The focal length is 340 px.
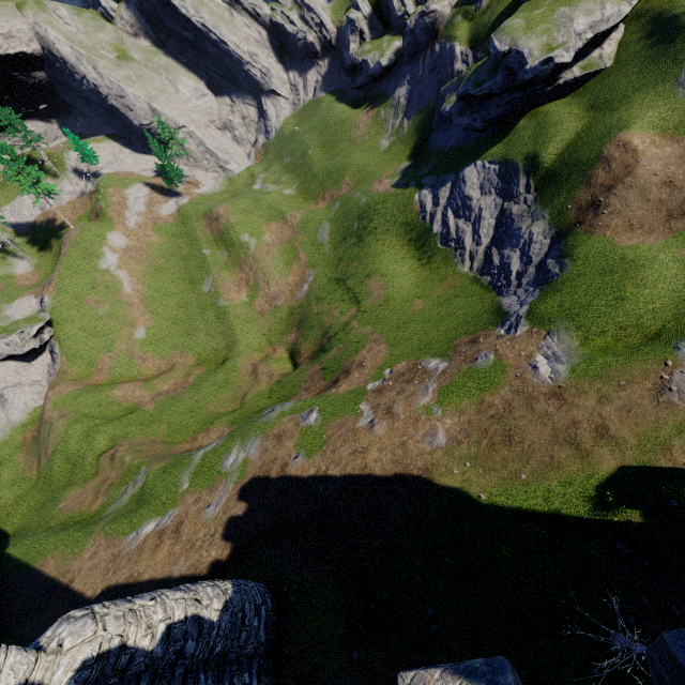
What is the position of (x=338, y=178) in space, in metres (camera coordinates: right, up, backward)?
(-0.59, 26.08, -54.38)

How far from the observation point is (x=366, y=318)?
123ft

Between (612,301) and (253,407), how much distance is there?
31413mm

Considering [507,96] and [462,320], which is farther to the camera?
[507,96]

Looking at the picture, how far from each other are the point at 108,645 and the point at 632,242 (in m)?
33.6

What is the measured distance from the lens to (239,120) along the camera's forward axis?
69.6 metres

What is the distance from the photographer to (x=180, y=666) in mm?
11195

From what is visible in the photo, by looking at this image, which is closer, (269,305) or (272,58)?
(269,305)

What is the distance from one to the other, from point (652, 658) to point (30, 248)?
266 ft

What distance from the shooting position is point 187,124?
6338cm

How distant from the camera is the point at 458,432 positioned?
20.4m

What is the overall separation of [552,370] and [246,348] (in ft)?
115

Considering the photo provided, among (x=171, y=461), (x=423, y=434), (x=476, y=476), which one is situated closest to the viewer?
(x=476, y=476)

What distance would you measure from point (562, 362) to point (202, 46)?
266 feet

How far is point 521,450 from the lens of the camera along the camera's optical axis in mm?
17969

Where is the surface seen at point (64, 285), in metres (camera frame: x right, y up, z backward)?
(-40.09, 8.27, -49.44)

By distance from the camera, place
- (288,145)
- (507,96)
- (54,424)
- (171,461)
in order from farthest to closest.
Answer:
(288,145) → (54,424) → (507,96) → (171,461)

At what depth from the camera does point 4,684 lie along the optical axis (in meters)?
8.24

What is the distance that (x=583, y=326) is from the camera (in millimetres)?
21828

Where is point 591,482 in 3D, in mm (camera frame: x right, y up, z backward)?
(11228, -6302, -15453)

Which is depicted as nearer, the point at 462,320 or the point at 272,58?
the point at 462,320

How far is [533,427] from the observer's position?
60.7ft

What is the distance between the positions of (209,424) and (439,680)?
3472 cm
